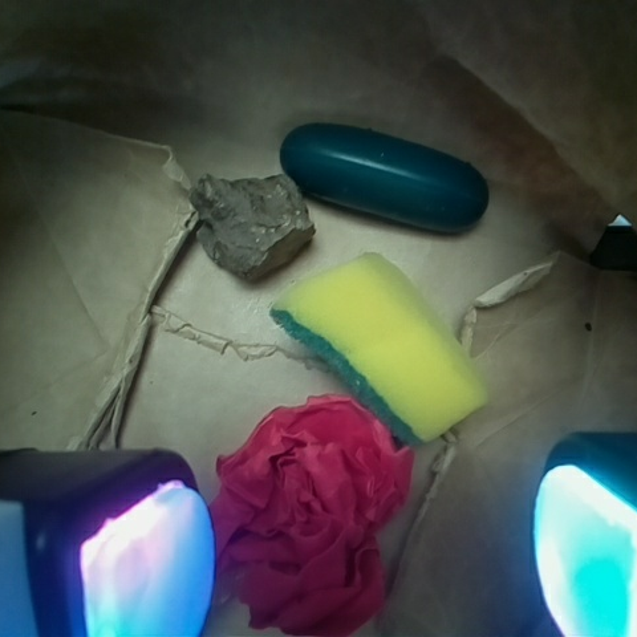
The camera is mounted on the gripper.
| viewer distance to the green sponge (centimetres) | 11.9 |
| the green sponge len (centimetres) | 5.7 |
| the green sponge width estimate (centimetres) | 3.2 |
